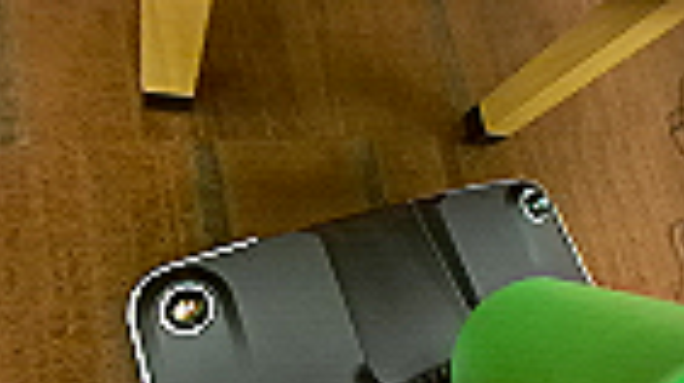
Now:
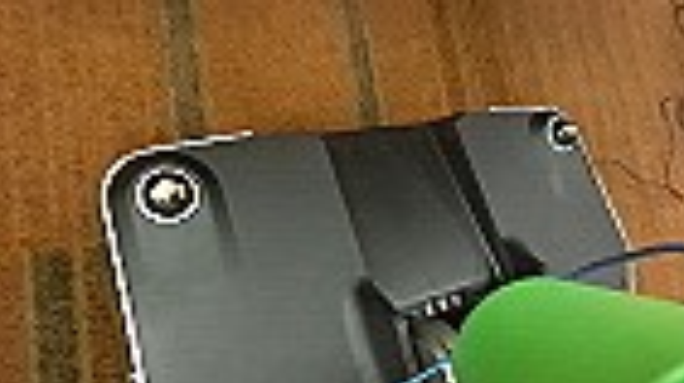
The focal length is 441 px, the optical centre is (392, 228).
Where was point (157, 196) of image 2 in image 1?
[179, 312]
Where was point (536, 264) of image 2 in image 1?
hidden
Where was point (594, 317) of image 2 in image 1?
on the gripper
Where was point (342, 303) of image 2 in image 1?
out of view
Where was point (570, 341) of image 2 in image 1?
on the gripper
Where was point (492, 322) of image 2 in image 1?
on the gripper
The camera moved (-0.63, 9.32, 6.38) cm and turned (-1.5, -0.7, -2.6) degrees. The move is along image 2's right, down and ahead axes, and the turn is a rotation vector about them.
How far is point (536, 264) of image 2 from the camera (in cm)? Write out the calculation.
In image 1: hidden, so can't triangulate
Depth by eye ≈ 56.6 cm
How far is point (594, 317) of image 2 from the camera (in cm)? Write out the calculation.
In image 1: it moves with the camera, so can't triangulate
Depth by eye ≈ 11.8 cm
